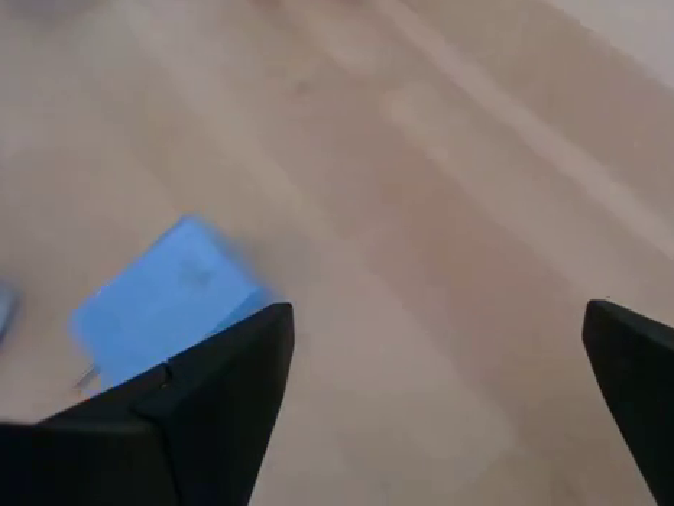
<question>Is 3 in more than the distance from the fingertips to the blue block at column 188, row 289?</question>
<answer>nope</answer>
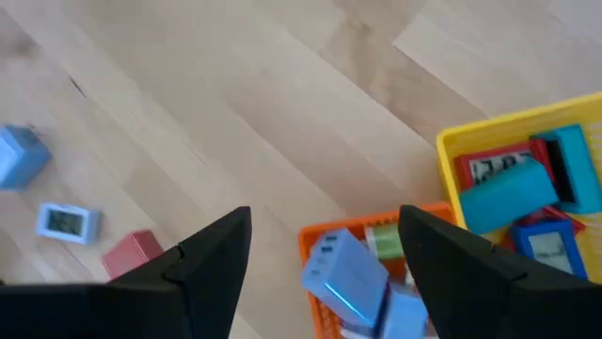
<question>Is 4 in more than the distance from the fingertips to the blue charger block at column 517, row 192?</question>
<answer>nope</answer>
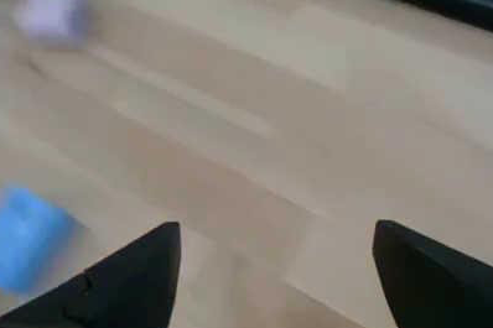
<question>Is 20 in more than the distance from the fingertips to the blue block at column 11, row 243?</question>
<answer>yep</answer>
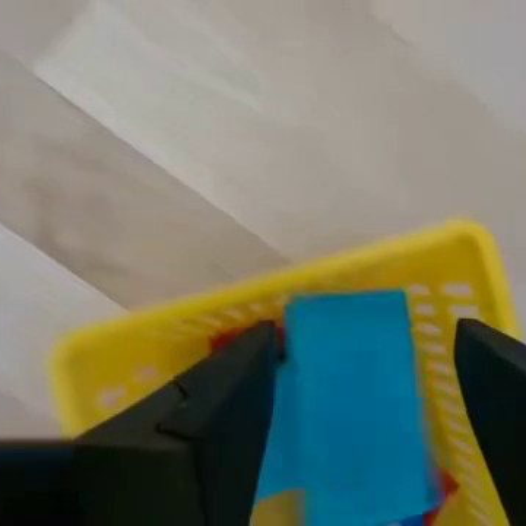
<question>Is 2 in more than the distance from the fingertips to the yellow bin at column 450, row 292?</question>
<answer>yep</answer>
